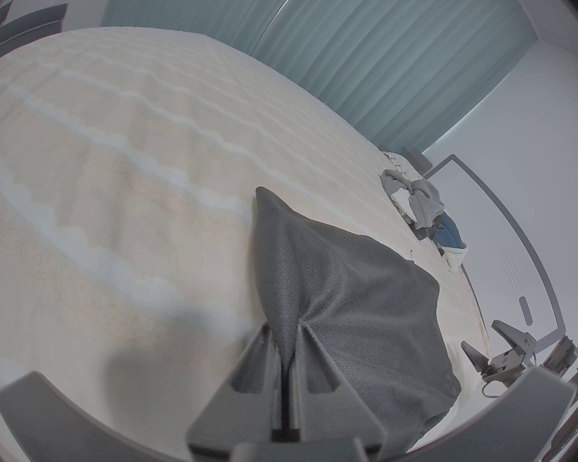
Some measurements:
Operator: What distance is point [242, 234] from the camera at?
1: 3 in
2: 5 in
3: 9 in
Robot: 2
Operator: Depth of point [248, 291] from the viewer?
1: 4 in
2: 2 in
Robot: 1
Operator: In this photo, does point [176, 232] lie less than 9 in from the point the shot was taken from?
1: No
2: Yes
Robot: 2
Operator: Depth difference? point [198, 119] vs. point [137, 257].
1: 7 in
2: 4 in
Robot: 2
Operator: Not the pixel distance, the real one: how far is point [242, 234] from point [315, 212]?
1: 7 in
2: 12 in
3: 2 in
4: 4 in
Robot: 4
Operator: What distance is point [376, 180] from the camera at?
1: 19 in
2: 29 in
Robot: 1
